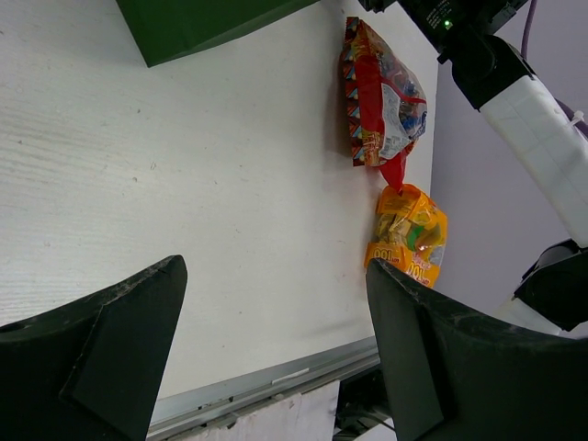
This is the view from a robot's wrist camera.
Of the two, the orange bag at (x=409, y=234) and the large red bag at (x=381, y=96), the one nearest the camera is the large red bag.
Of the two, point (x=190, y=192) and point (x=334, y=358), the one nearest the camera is point (x=190, y=192).
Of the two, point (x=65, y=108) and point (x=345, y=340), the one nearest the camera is point (x=65, y=108).
